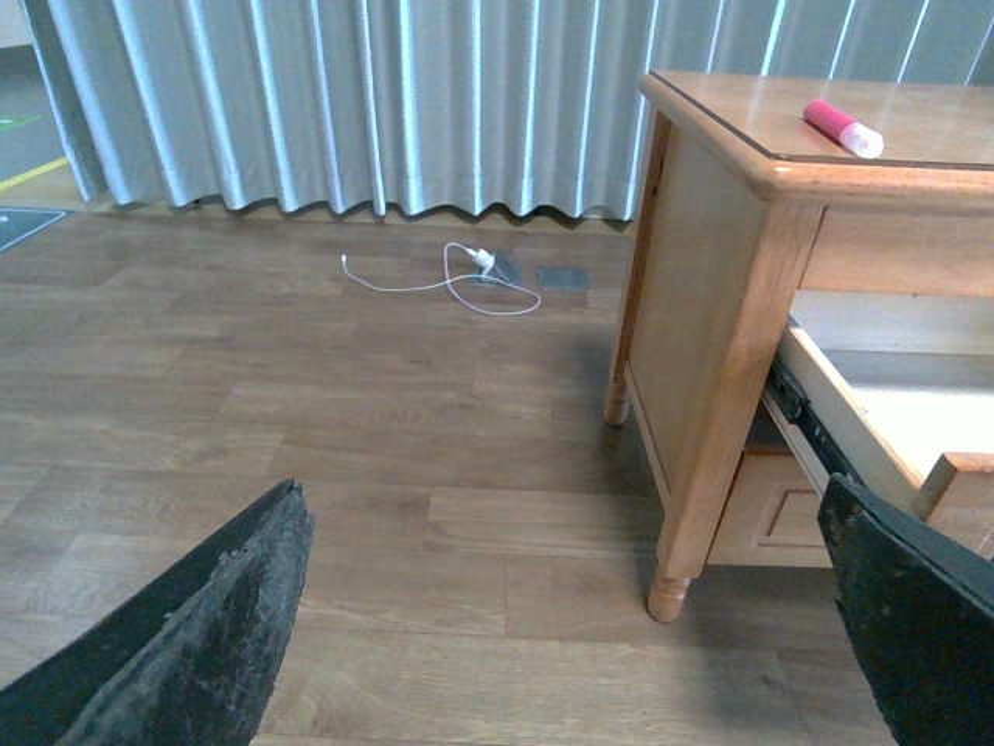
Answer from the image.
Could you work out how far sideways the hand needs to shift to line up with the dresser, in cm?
For the dresser: 20.3 cm to the right.
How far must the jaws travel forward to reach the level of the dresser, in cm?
33.2 cm more.
